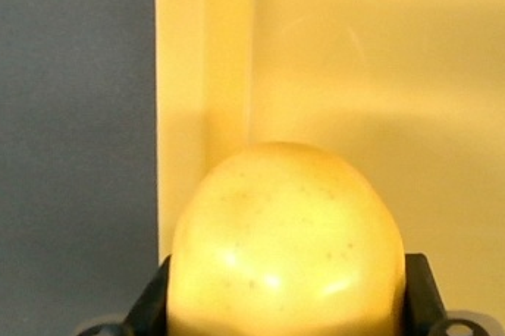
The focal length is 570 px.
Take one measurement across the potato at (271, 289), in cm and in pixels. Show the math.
Physical size ≈ 5.2 cm
Edges: (169, 289), (402, 289)
Size in the image = 402 − 169 = 233 px
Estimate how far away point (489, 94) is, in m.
0.200
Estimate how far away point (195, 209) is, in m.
0.129
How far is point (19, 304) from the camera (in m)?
0.231
